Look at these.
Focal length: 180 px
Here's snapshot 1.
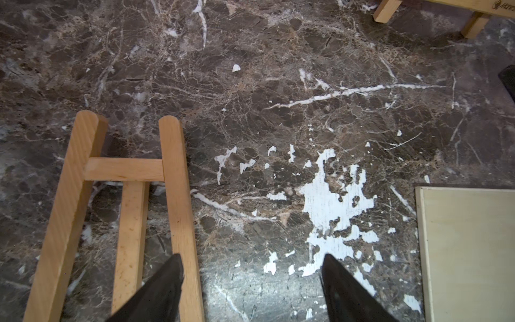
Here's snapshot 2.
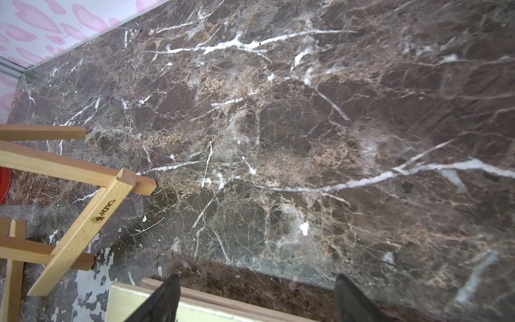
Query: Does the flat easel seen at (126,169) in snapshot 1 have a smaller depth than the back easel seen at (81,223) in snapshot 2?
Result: Yes
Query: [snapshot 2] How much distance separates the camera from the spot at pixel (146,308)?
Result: 6.7 cm
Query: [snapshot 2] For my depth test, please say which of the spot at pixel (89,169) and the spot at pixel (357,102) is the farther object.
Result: The spot at pixel (89,169)
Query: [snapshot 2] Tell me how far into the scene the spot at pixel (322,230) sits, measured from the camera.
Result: 16.8 cm
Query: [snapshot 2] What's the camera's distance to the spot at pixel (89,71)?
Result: 38.3 cm
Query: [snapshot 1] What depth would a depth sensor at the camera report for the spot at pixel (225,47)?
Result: 21.8 cm
